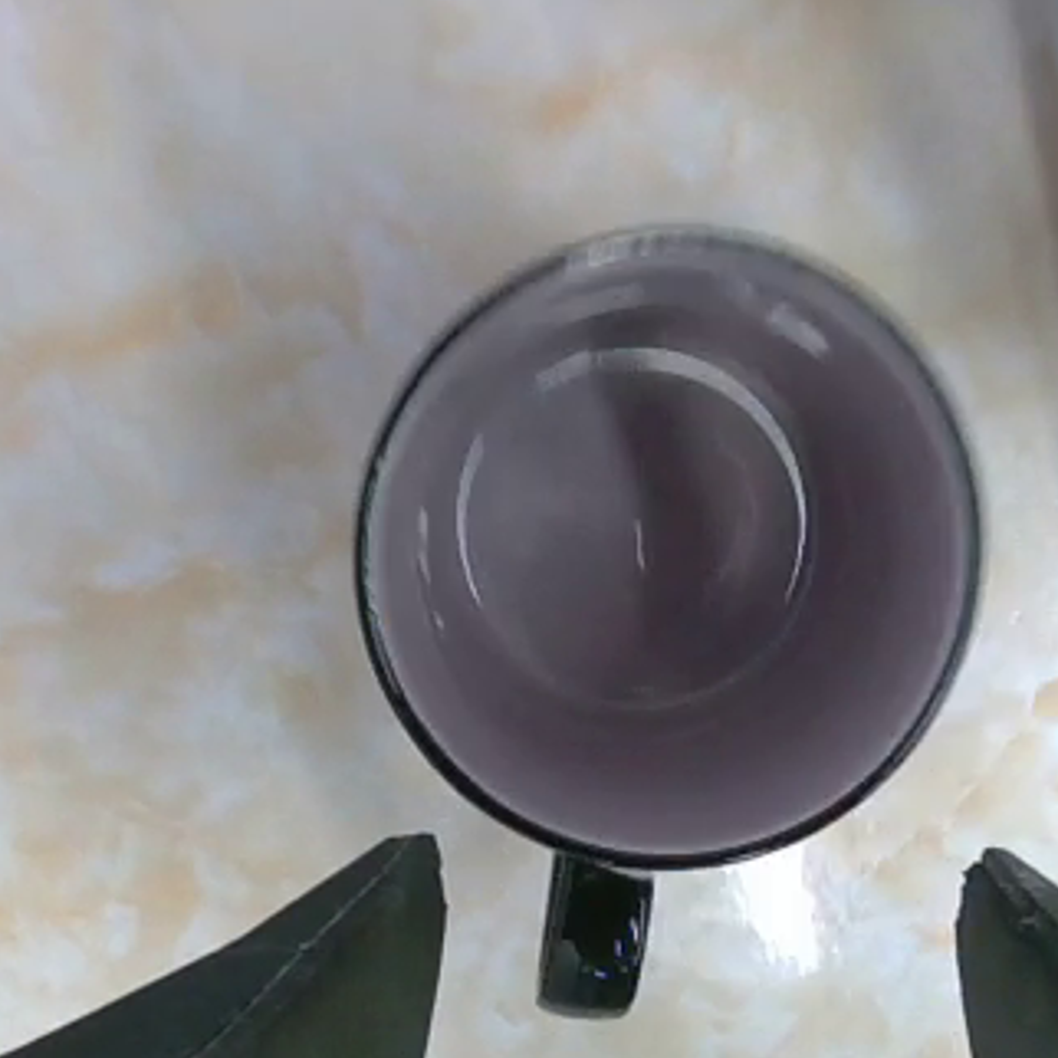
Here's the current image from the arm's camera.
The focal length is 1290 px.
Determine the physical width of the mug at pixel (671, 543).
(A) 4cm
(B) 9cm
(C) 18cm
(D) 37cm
B
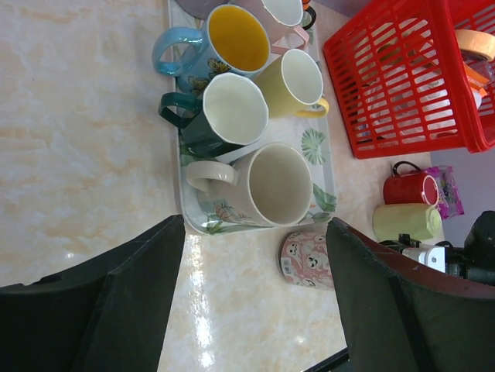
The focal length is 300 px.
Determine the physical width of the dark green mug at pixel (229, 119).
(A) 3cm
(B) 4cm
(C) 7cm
C
